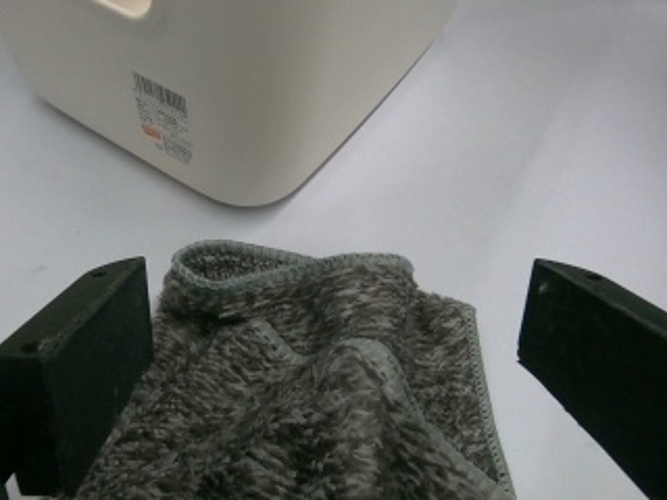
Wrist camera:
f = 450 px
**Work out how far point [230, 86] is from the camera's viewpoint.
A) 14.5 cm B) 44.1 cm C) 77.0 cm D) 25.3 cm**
A) 14.5 cm

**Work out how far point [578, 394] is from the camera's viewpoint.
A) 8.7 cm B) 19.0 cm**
A) 8.7 cm

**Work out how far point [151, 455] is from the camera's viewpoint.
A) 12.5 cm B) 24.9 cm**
A) 12.5 cm

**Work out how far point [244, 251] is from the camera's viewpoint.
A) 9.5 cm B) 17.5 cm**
B) 17.5 cm

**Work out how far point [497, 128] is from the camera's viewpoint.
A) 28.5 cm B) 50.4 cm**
A) 28.5 cm

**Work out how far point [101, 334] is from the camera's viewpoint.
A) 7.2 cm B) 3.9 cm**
A) 7.2 cm

